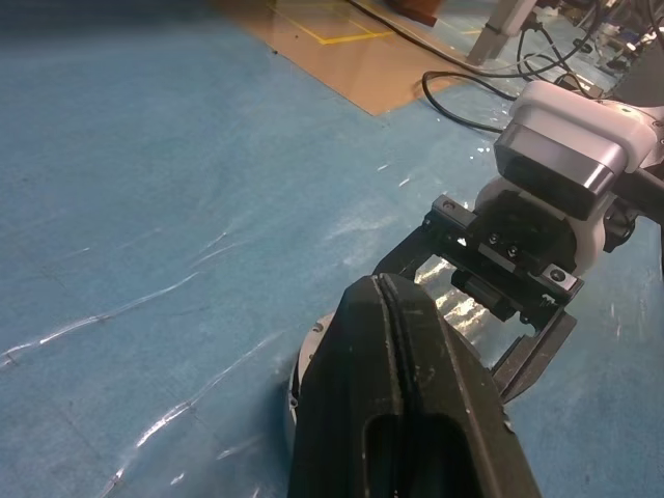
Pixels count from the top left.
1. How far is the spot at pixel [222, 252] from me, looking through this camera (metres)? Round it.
Roughly 0.25 metres
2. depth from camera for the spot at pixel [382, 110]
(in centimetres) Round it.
Roughly 47 centimetres
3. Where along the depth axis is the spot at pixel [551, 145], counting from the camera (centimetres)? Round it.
Roughly 14 centimetres
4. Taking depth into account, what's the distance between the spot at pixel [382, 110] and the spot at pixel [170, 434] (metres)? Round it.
Roughly 0.40 metres
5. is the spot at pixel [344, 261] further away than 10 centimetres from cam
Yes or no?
Yes
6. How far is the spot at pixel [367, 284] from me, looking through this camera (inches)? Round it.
Roughly 3 inches
